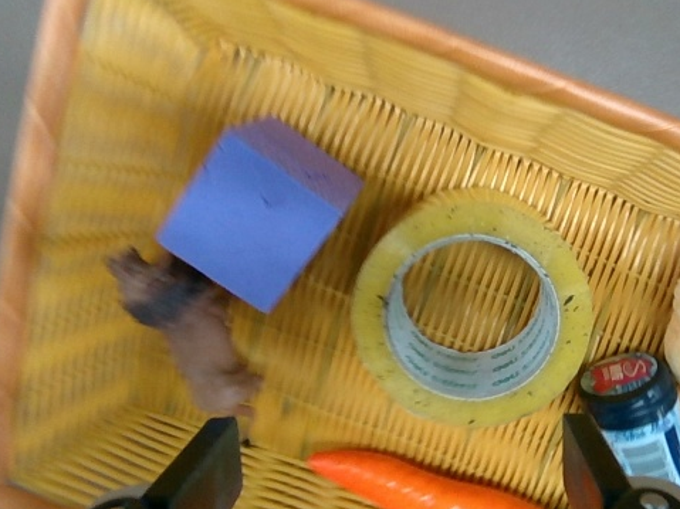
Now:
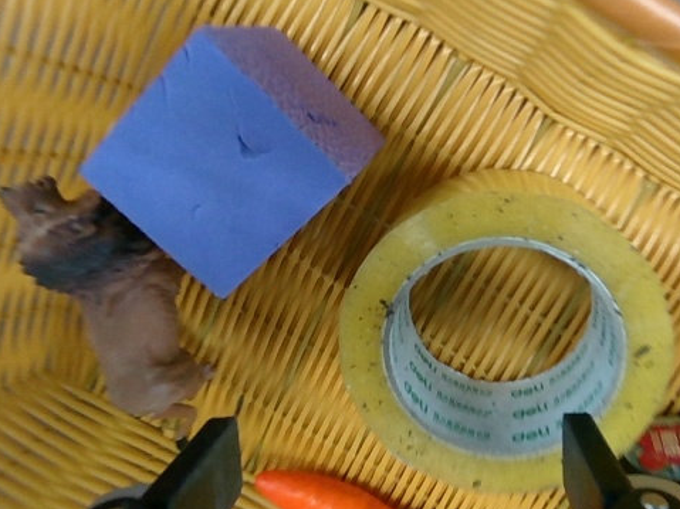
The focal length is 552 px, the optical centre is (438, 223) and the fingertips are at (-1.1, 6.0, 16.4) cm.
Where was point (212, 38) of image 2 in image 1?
[236, 136]
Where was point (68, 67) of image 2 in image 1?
[134, 169]
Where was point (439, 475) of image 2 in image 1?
[442, 420]
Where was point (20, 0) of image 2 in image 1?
[96, 129]
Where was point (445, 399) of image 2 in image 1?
[440, 366]
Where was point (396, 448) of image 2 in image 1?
[407, 405]
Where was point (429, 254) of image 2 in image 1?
[406, 257]
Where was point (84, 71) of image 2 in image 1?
[144, 170]
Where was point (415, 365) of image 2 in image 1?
[414, 345]
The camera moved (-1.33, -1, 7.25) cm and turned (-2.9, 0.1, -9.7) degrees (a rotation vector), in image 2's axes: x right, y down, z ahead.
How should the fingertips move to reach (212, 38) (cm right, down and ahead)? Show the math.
In image 1: (236, 136)
Lens distortion: small
Corrected for the turn = (236, 136) rotated by (2.9, -0.1, 9.7) degrees = (253, 74)
Parallax in x = 253 - 212 = 41 px
Pixels from centre = 253 - 438 = -185 px
Depth = (focal length * move right - pixels from centre * move ahead) / parallax = (552 * (-1.33) - (-185) * 7.25) / 41 = (-734.16 - (-1341.25)) / 41 = 607.09 / 41 = 14.8 cm
Right of the camera = (x - centre x) * depth / focal length = (212 - 438) * 14.8 / 552 = -6.1 cm
Down from the camera = (y - centre y) * depth / focal length = (38 - 223) * 14.8 / 552 = -5.0 cm
Offset = (right, down, depth) - fingertips = (-6.1, -5.0, 14.8) - (-1.1, 6.0, 16.4) = (-5.0, -11.0, -1.6) cm
Is that point where the fingertips would close? no
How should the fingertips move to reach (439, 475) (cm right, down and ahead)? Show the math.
In image 1: (442, 420)
Lens distortion: small
Corrected for the turn = (442, 420) rotated by (2.9, -0.1, 9.7) degrees = (411, 387)
Parallax in y = 387 - 475 = -88 px
Pixels from centre = 387 - 223 = 164 px
Depth = (focal length * move down - pixels from centre * move ahead) / parallax = (552 * (-1) - 164 * 7.25) / (-88) = (-552 - 1189) / (-88) = -1741 / (-88) = 19.8 cm
Right of the camera = (x - centre x) * depth / focal length = (439 - 438) * 19.8 / 552 = 0.0 cm
Down from the camera = (y - centre y) * depth / focal length = (475 - 223) * 19.8 / 552 = 9.0 cm
Offset = (right, down, depth) - fingertips = (0.0, 9.0, 19.8) - (-1.1, 6.0, 16.4) = (1.1, 3.0, 3.4) cm
Is that point where the fingertips would close? no
